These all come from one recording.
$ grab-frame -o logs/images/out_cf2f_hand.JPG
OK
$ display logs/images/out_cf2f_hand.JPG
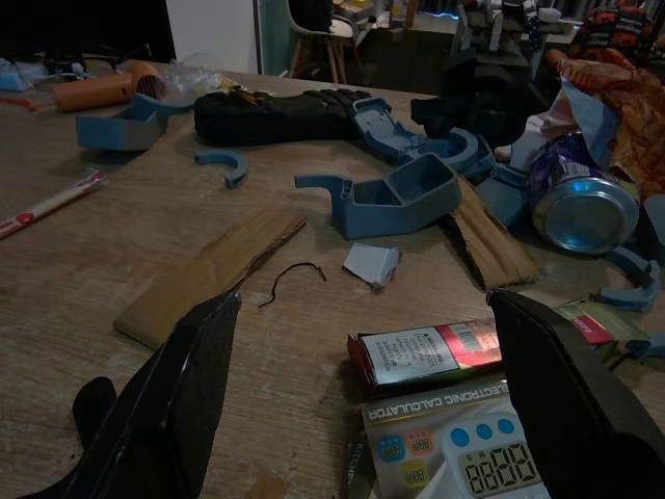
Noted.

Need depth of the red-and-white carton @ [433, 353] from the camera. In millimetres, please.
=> Estimated at 212mm.
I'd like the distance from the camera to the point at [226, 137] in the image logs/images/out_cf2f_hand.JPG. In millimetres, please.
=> Depth: 445mm.
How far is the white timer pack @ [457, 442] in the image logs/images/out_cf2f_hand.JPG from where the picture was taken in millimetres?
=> Roughly 185mm from the viewpoint.
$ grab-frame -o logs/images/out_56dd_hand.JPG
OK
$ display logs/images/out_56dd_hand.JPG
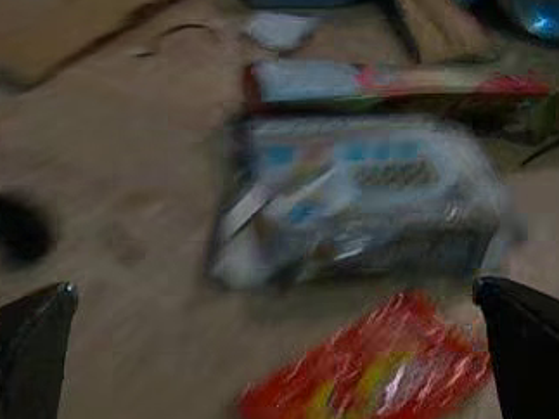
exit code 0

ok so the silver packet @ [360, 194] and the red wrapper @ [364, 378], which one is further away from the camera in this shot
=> The silver packet.
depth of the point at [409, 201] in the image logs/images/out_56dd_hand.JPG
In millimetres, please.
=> Depth: 249mm.
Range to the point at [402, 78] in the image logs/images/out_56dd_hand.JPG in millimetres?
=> About 305mm from the camera.
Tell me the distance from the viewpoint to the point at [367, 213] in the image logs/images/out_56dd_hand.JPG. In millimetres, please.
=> It's about 242mm away.
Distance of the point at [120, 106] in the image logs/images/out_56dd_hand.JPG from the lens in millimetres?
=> It's 312mm away.
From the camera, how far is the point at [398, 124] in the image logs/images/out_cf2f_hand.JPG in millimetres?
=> It's roughly 467mm from the lens.
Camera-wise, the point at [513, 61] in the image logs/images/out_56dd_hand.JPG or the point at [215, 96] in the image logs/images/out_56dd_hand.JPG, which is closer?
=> Should be the point at [215, 96] in the image logs/images/out_56dd_hand.JPG.
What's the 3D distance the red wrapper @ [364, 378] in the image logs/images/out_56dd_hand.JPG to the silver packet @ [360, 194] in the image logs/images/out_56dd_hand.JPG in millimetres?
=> About 68mm, straight-line.
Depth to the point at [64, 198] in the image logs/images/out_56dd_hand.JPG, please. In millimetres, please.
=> Estimated at 257mm.
